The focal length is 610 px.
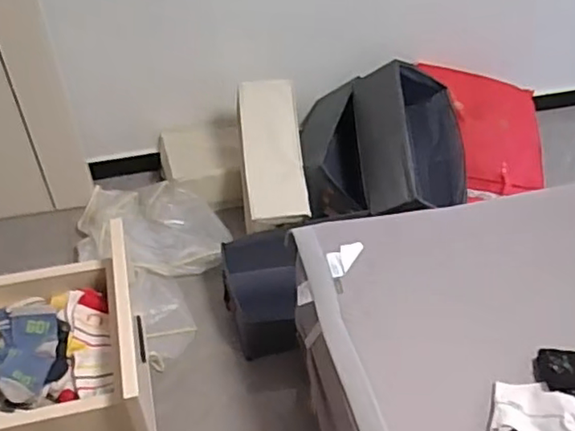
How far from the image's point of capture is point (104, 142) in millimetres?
1928

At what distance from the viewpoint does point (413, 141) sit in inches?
77.38

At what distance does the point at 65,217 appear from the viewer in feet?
6.415

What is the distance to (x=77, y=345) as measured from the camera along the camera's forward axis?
88.4 centimetres

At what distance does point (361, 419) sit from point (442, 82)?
1284 mm

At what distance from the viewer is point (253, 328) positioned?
165.4cm

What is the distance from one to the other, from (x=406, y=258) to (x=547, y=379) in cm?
36.0

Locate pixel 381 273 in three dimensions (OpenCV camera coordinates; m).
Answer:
(0.192, 0.118, 1.245)

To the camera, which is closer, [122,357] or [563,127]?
[122,357]

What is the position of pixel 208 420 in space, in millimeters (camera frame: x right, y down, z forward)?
(-202, 526, 1556)

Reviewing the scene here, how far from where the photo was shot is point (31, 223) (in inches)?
77.52

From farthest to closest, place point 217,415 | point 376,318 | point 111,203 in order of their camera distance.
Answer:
1. point 111,203
2. point 217,415
3. point 376,318

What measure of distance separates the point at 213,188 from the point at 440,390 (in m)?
1.041

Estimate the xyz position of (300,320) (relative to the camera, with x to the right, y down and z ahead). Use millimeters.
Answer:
(30, 235, 1365)

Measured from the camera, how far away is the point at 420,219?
1404 millimetres

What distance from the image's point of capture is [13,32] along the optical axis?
155.3 cm

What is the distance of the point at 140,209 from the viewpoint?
1966 millimetres

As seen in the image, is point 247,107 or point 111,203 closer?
point 247,107

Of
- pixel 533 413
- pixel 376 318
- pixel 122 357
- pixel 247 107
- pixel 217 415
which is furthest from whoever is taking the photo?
pixel 247 107

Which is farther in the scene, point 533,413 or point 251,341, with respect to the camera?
point 251,341

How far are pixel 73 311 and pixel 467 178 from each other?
4.808 ft

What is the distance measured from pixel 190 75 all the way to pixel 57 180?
0.541 metres

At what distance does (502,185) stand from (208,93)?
102.5 centimetres
